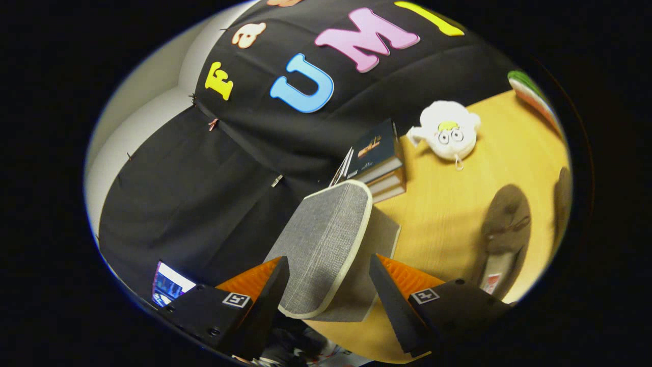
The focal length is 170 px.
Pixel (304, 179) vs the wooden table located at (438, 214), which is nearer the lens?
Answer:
Should be the wooden table located at (438, 214).
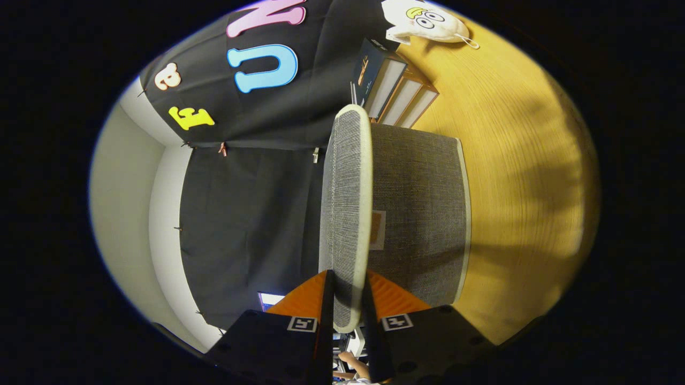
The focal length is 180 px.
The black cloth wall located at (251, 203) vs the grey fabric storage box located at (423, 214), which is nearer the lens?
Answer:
Should be the grey fabric storage box.
